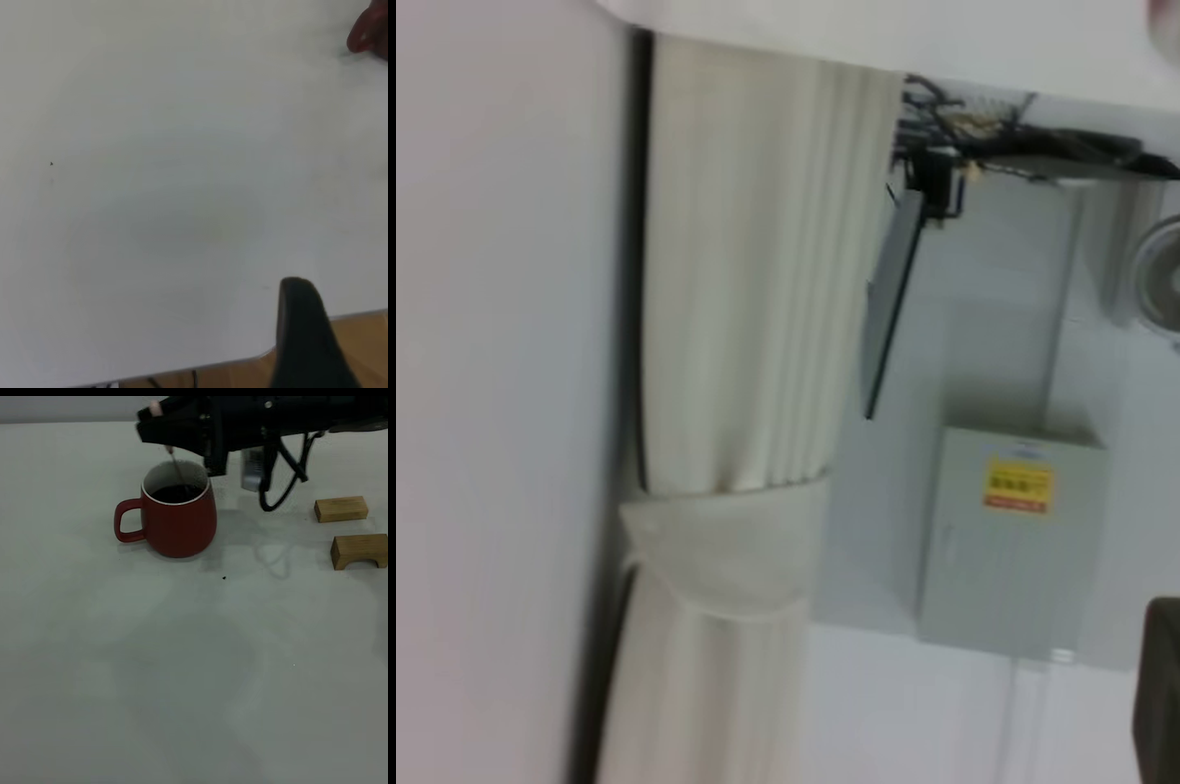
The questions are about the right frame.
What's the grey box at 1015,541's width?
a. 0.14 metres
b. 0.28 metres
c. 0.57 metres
c
